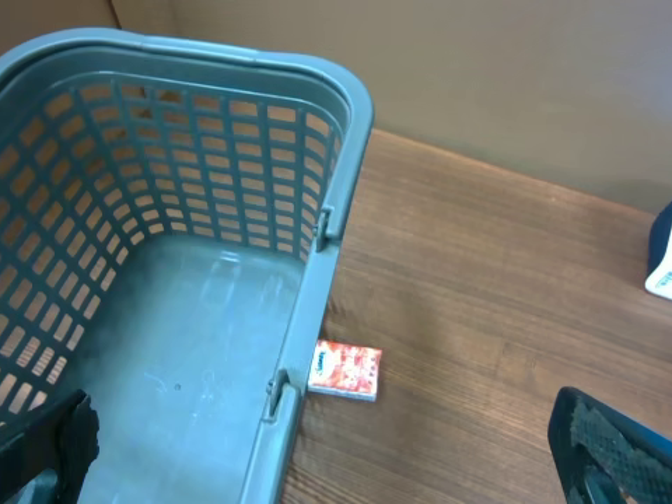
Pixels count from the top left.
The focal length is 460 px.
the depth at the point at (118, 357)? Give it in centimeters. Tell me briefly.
Measured from the camera, the point at (118, 357) is 48.3 centimeters away.
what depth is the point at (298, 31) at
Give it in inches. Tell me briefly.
The estimated depth of the point at (298, 31) from the camera is 26.4 inches.
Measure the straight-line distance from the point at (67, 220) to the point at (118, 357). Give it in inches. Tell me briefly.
From the point at (67, 220) to the point at (118, 357) it is 6.1 inches.
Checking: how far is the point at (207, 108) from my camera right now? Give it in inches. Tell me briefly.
The depth of the point at (207, 108) is 15.7 inches.
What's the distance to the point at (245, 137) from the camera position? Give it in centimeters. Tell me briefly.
Along the camera's viewing axis, the point at (245, 137) is 41.4 centimeters out.
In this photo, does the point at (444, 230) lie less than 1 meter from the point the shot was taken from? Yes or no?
Yes
